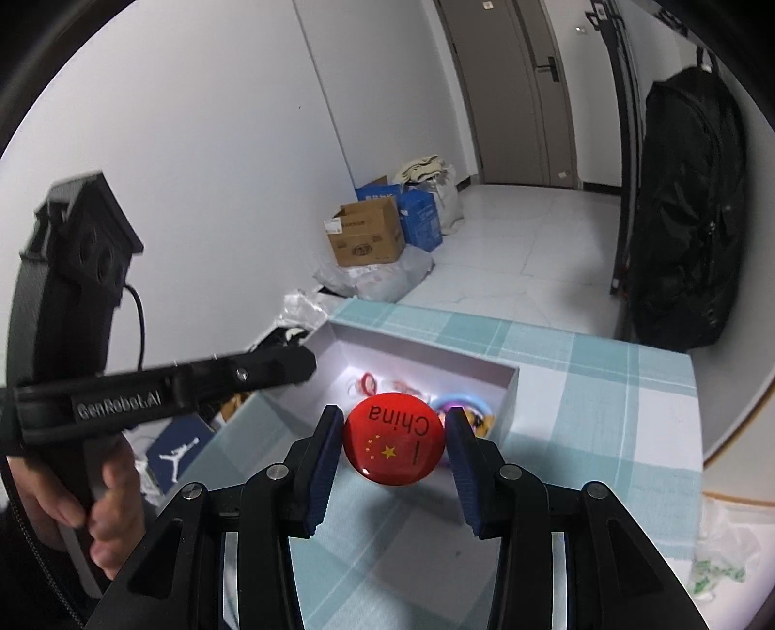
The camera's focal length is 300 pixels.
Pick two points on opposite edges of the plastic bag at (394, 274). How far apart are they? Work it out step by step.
True size ≈ 43.3 cm
Opposite edges: (329, 289), (432, 266)
Apparent size = √((432 - 329)² + (289 - 266)²) = 106 px
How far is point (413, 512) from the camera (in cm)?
18.0
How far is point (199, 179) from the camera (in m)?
0.70
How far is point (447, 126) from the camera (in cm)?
180.7
